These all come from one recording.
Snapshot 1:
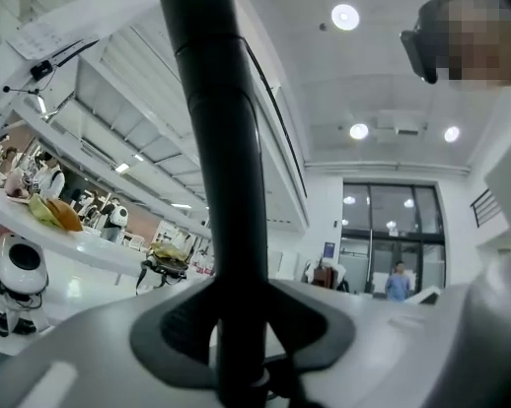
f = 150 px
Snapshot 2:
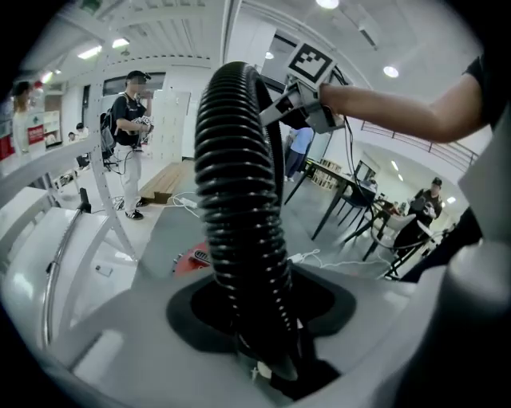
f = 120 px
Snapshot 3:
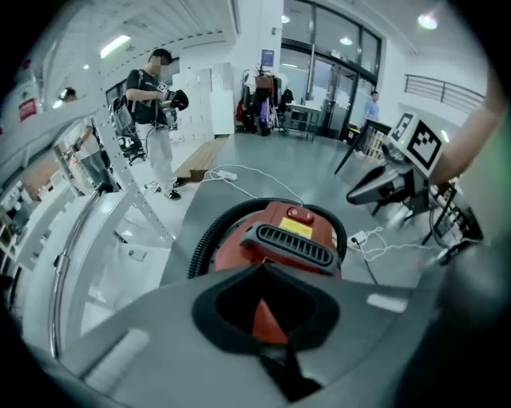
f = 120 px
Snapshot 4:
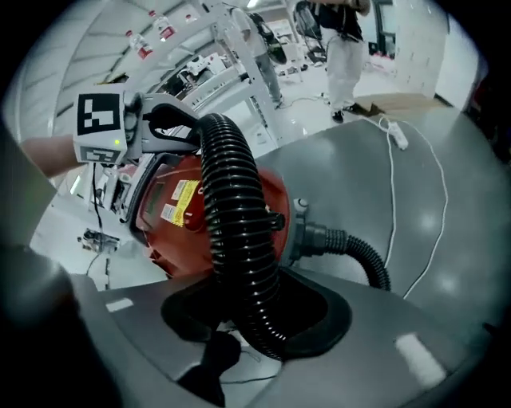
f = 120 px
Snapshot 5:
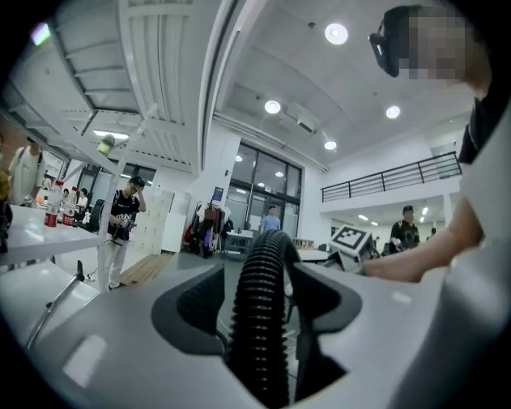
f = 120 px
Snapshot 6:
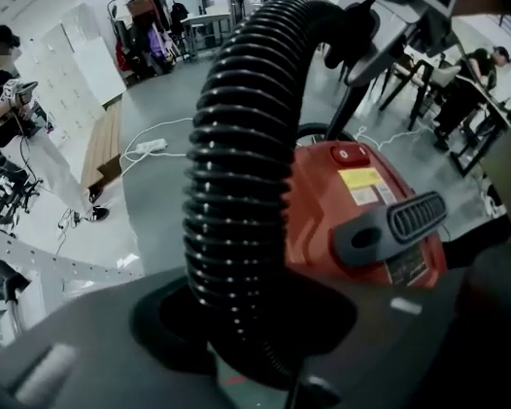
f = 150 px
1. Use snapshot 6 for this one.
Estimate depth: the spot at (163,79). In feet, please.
Looks like 5 ft.
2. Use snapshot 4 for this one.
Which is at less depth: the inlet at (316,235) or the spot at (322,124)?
The inlet at (316,235), it seems.
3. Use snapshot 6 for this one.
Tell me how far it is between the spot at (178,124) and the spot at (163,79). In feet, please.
Just about 5 ft.
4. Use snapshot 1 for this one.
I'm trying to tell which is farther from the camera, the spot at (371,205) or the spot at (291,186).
I think the spot at (371,205).
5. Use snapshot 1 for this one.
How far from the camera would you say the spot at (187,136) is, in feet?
Depth: 7 ft.
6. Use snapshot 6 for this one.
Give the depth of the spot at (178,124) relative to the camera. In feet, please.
Around 3 ft.
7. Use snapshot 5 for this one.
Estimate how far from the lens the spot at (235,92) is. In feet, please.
About 12 ft from the camera.
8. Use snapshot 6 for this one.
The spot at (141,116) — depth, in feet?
Estimated at 3 ft.
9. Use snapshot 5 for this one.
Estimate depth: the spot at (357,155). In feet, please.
Roughly 15 ft from the viewpoint.
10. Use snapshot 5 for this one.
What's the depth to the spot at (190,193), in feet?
12 ft.
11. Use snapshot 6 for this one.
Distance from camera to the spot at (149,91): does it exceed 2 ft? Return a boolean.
true
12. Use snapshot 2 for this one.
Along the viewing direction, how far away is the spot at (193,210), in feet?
Around 4 ft.
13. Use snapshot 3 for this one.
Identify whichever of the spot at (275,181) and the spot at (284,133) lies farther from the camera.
The spot at (284,133).
